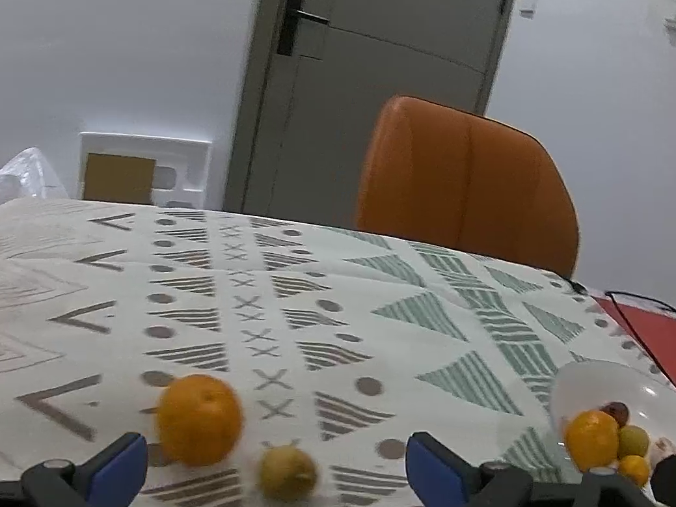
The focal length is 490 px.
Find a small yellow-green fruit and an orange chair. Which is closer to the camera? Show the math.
Small yellow-green fruit: at (287, 471), depth ≈ 20.0 cm
Orange chair: at (470, 183), depth ≈ 77.3 cm
Comparison: 20.0 < 77.3
Answer: small yellow-green fruit
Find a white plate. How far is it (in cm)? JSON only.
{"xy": [603, 382], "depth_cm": 29.2}
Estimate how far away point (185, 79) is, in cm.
142.0
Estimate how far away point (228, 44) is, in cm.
137.3
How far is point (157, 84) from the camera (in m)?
1.42
